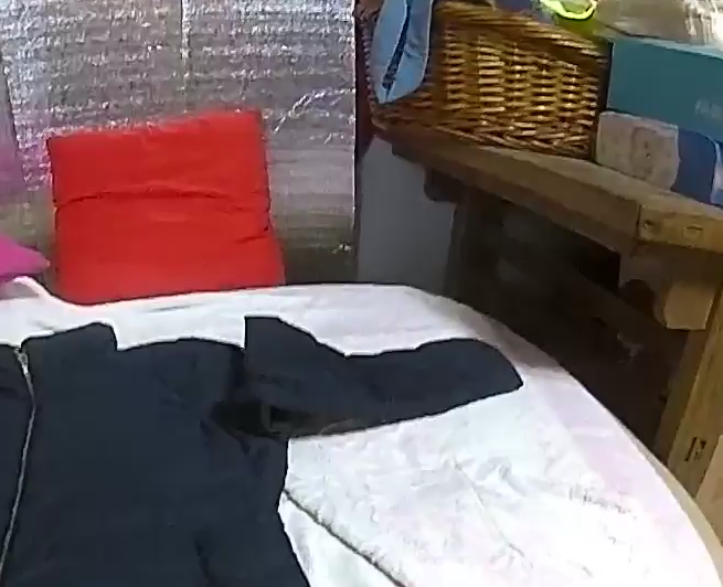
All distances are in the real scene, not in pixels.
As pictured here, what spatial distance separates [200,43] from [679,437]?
1059mm

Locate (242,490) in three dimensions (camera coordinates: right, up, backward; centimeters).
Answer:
(-9.8, -16.4, -54.3)

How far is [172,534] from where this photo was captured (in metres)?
0.484

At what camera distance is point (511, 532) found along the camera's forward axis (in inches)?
21.71

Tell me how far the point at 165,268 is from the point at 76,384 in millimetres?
433

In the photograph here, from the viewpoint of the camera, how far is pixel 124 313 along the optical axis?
0.977m

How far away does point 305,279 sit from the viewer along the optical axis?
1.440 meters

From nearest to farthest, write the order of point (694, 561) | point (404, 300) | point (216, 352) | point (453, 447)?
1. point (694, 561)
2. point (453, 447)
3. point (216, 352)
4. point (404, 300)

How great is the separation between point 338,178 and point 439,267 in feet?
1.067

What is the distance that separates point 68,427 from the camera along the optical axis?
24.41 inches

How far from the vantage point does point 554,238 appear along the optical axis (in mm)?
1290

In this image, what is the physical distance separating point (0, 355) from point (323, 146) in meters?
0.821

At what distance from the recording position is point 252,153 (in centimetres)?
126.6

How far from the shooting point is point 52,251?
1.232 meters

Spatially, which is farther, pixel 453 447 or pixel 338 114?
pixel 338 114

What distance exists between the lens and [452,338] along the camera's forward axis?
2.877 ft

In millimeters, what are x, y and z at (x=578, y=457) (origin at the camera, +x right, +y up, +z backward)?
(233, -161, -673)

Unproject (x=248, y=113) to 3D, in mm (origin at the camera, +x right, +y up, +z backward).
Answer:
(-208, 358, -1294)

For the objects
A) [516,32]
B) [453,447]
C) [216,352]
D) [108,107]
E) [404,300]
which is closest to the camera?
[453,447]

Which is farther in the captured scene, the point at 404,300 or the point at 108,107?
the point at 108,107

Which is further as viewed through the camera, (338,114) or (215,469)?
(338,114)

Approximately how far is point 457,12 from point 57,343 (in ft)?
2.338

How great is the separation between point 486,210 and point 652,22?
0.668 meters
